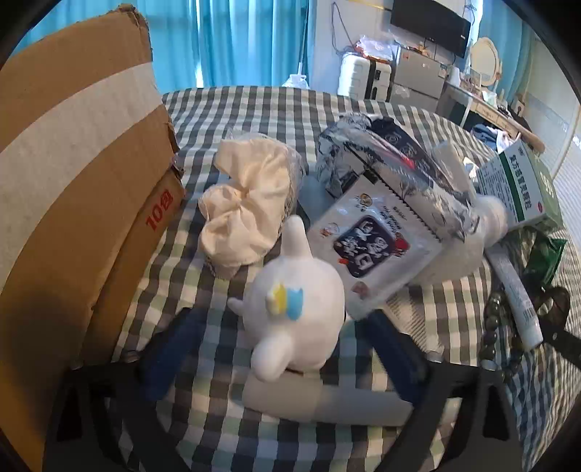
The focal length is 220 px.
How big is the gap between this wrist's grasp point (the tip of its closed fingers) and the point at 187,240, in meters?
0.074

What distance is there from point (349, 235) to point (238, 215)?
0.209 feet

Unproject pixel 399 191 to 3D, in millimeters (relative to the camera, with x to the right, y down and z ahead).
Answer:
(63, -30, 105)

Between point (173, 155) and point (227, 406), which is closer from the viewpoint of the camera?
point (227, 406)

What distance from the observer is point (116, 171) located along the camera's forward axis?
8.2 cm

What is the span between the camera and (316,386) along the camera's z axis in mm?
90

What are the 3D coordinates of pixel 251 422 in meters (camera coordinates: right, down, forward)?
(-0.014, 0.079, 0.078)

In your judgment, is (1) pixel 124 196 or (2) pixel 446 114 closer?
(1) pixel 124 196

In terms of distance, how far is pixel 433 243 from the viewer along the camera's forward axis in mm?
101

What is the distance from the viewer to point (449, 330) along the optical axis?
0.103m

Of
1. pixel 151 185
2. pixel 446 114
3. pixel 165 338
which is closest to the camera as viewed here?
pixel 165 338

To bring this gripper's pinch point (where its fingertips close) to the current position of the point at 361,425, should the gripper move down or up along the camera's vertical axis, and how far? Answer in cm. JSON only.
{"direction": "down", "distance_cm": 5.1}

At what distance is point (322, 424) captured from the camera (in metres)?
0.079

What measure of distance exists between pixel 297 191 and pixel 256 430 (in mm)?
147

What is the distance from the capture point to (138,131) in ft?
0.290

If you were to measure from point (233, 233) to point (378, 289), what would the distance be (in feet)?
0.285

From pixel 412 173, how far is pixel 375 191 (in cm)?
2.4

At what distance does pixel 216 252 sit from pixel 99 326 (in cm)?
8.0

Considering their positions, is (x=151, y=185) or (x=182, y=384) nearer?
(x=182, y=384)

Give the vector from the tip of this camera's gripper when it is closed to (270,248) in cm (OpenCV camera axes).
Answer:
(-0.7, -3.4, 0.2)

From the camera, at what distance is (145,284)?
0.117 m

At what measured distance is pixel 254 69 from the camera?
4.506 feet

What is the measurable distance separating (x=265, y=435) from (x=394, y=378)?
2.42 inches

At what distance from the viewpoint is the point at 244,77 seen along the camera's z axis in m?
1.439

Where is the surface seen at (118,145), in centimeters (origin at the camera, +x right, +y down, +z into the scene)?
(-7.9, -4.9, 7.8)

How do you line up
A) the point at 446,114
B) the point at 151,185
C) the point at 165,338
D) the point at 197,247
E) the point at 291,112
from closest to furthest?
the point at 165,338
the point at 151,185
the point at 197,247
the point at 291,112
the point at 446,114

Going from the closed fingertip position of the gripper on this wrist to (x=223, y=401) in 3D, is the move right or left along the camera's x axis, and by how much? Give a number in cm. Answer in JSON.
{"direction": "left", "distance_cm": 2.7}
